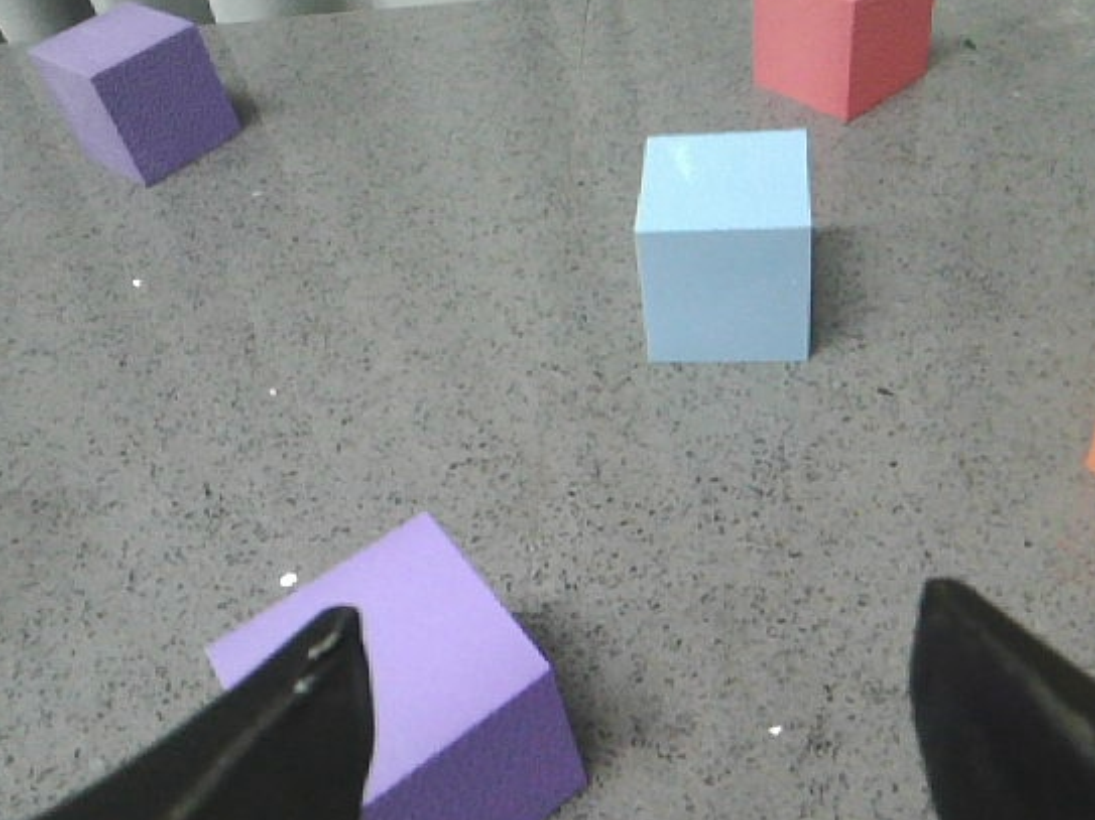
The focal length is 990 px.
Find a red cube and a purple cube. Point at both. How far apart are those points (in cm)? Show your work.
Red cube: at (841, 1), depth ≈ 44.3 cm
Purple cube: at (478, 756), depth ≈ 22.4 cm
Offset in the image plane ≈ 28.6 cm
Depth offset = 44.3 - 22.4 = 21.9 cm
Distance = √(offset in the image plane² + depth offset²) = √(28.6² + 21.9²) = 36.0 cm
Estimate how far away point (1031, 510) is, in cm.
31.3
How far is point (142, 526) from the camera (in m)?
0.345
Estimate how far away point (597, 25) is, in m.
0.581
